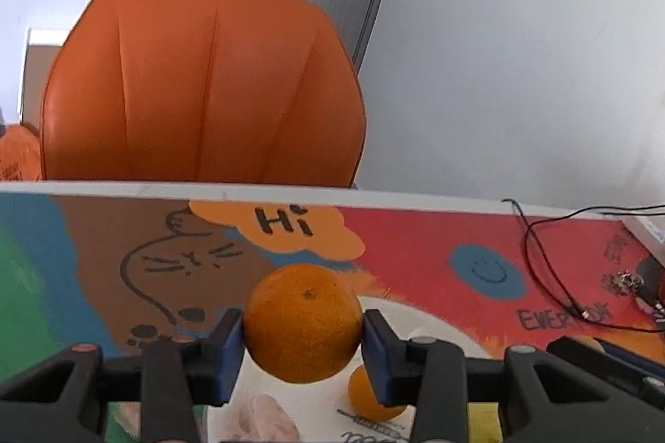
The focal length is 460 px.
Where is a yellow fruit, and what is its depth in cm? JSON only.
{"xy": [302, 316], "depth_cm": 12.4}
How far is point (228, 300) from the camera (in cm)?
33.3
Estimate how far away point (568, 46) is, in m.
0.93
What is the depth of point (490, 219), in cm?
55.2
